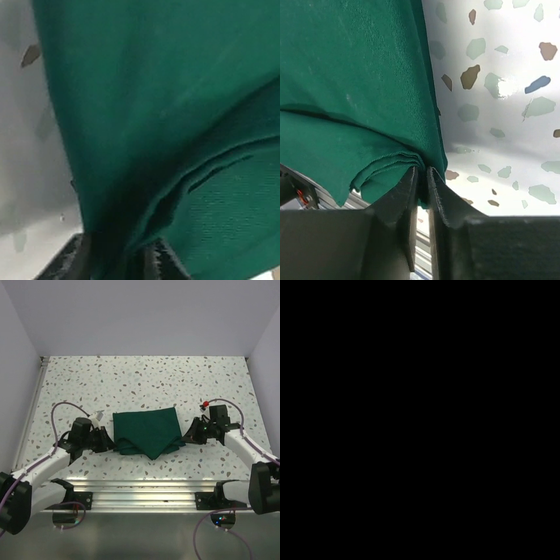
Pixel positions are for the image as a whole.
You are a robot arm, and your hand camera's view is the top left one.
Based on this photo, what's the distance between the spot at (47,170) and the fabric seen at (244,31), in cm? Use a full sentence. The segment joining the spot at (47,170) and the fabric seen at (244,31) has a length of 8.4 cm.
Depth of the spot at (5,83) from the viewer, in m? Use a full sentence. The spot at (5,83) is at a depth of 0.171 m.
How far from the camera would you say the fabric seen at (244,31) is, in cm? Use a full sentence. From the lens, the fabric seen at (244,31) is about 16.9 cm away.
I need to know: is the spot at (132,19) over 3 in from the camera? yes
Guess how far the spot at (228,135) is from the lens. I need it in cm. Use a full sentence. The distance between the lens and the spot at (228,135) is 15.3 cm.
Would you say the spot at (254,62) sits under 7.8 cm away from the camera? no
